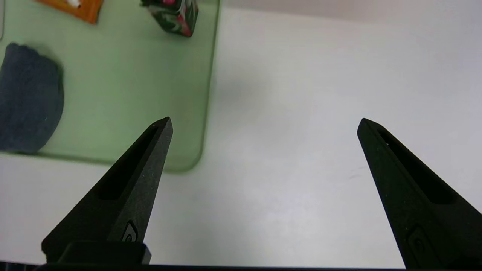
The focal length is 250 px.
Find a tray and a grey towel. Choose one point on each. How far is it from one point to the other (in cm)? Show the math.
Tray: at (136, 68), depth ≈ 32.4 cm
Grey towel: at (31, 83), depth ≈ 27.9 cm
Offset across the image ≈ 10.7 cm
Depth offset = 32.4 - 27.9 = 4.5 cm
Total distance = sqrt(offset across the image^2 + depth offset^2) = sqrt(10.7^2 + 4.5^2) = 11.6 cm
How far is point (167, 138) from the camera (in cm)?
11.9
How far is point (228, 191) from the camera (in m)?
0.32
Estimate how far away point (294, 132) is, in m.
0.33
